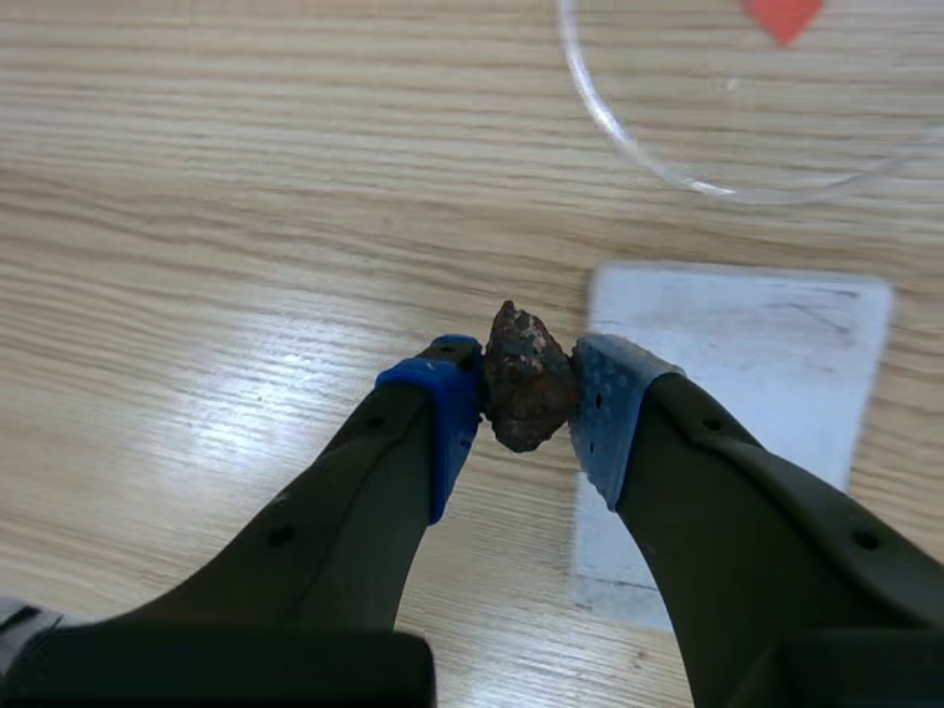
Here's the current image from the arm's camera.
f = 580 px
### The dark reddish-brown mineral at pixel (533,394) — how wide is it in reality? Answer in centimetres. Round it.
Approximately 2 centimetres.

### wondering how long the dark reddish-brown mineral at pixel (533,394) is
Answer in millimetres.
Approximately 31 millimetres.

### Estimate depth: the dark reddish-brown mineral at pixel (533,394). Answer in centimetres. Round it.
Approximately 13 centimetres.

